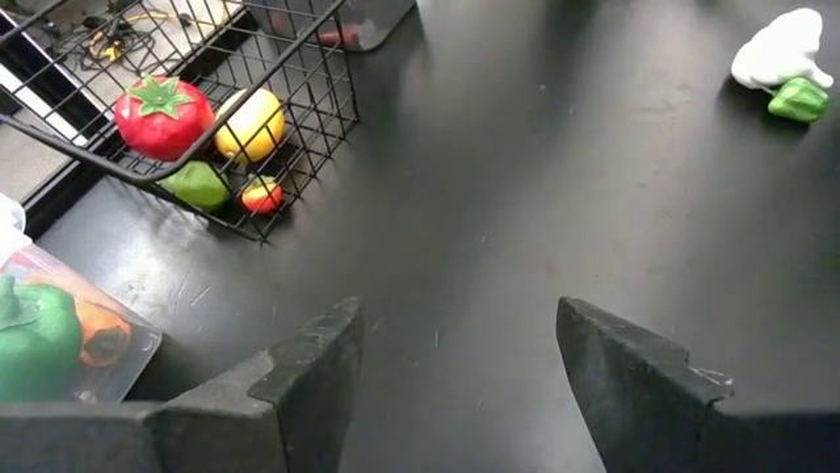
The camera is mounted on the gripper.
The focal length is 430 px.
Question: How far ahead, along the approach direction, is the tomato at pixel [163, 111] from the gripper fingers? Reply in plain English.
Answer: Looking down the gripper's axis, the fingertips are behind the tomato at pixel [163, 111] by 248 millimeters.

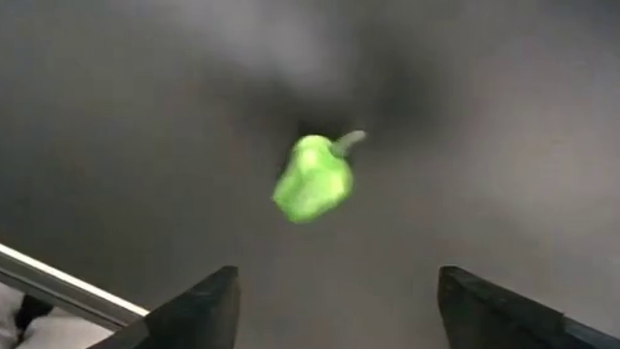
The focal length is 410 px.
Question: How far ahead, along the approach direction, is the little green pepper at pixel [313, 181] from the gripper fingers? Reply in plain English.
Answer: Looking down the gripper's axis, the fingertips are behind the little green pepper at pixel [313, 181] by 64 millimeters.

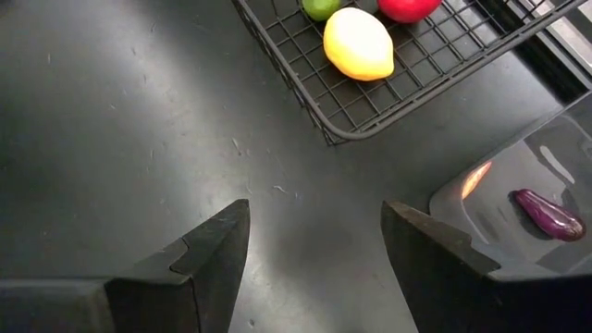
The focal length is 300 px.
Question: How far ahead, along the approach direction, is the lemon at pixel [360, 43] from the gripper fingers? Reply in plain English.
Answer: Looking down the gripper's axis, the fingertips are behind the lemon at pixel [360, 43] by 205 millimeters.

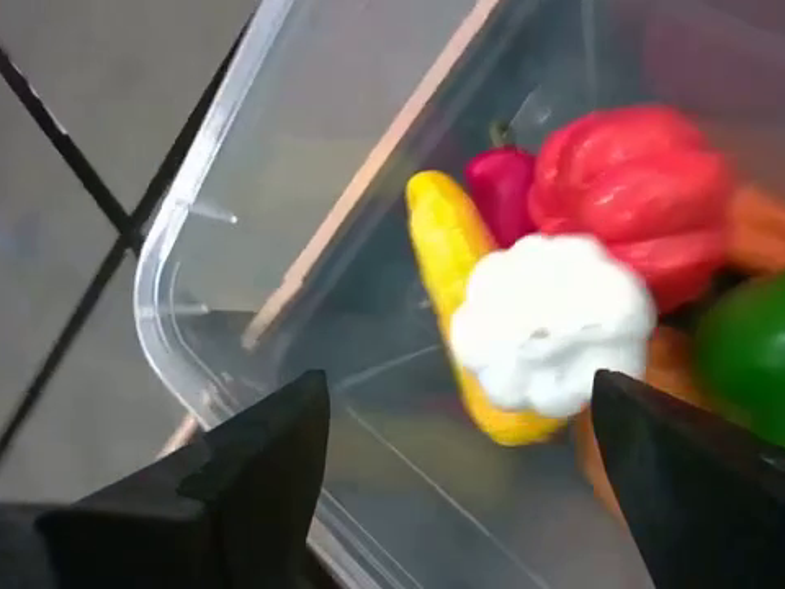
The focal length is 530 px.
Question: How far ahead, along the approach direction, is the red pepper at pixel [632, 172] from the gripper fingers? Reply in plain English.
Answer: Looking down the gripper's axis, the fingertips are behind the red pepper at pixel [632, 172] by 100 millimeters.

